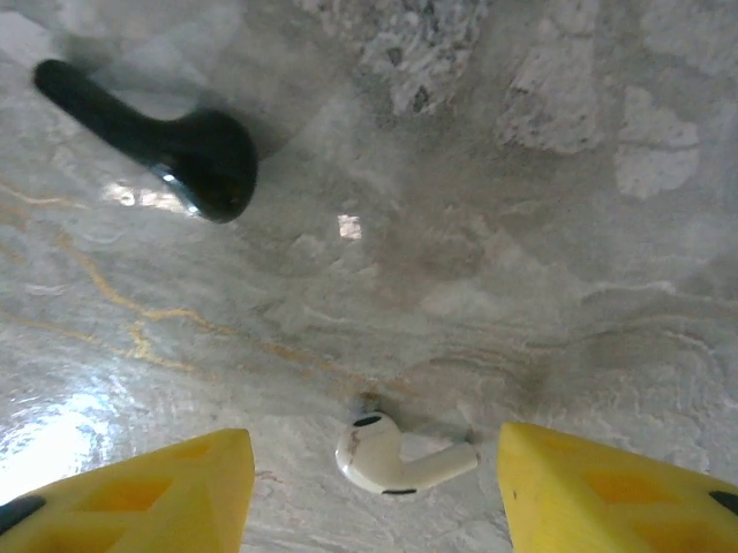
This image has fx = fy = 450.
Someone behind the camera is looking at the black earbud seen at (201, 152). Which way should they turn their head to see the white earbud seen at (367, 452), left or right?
right

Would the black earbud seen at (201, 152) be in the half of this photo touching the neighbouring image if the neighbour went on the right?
no

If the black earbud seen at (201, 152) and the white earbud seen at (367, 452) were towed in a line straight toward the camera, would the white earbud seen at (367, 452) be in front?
no

